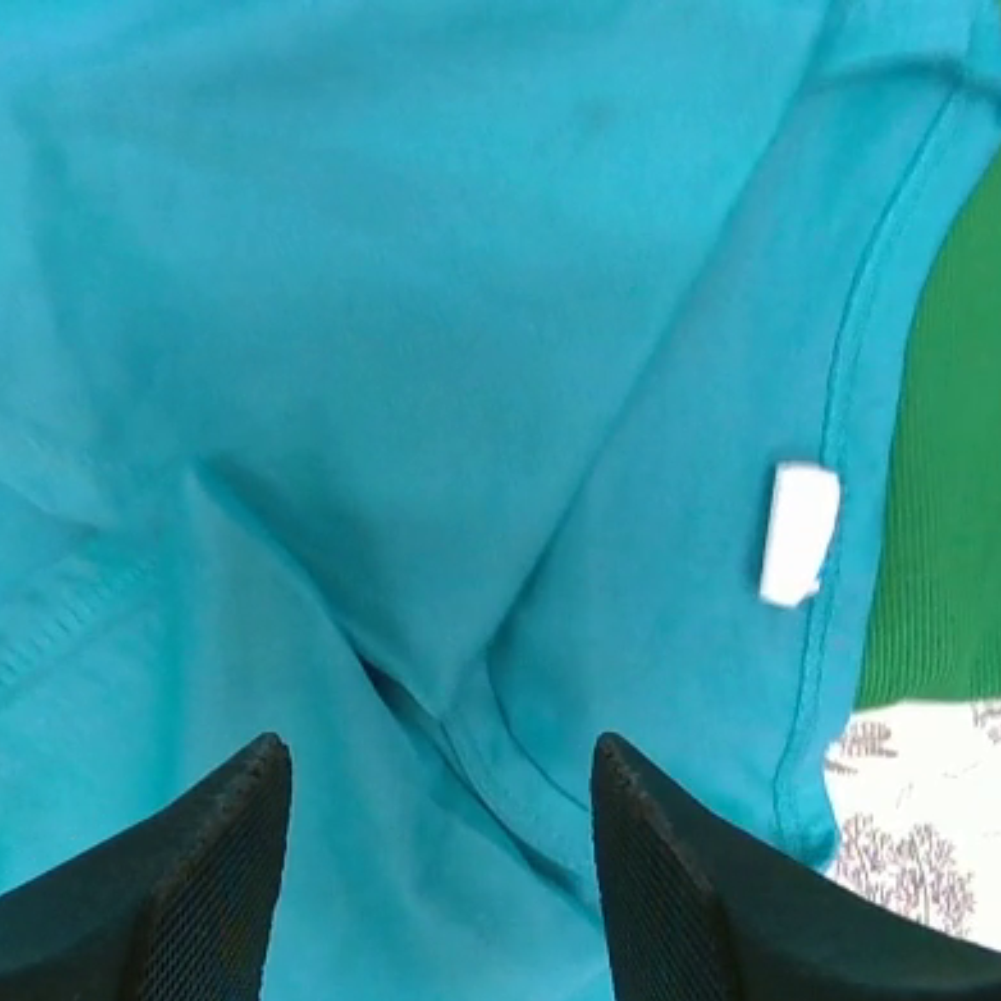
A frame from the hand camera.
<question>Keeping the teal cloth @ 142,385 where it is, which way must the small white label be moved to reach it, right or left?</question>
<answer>Left.</answer>
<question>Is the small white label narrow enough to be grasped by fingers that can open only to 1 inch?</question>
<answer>Yes.</answer>
